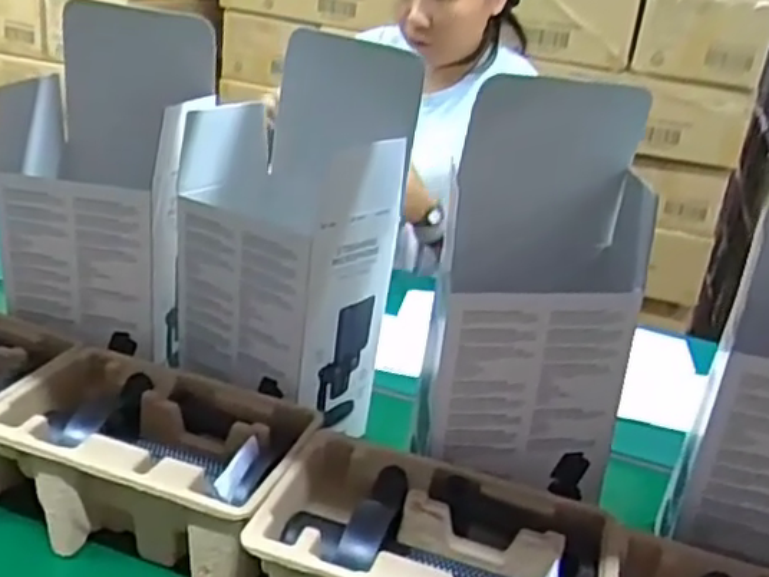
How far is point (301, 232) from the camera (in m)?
0.684
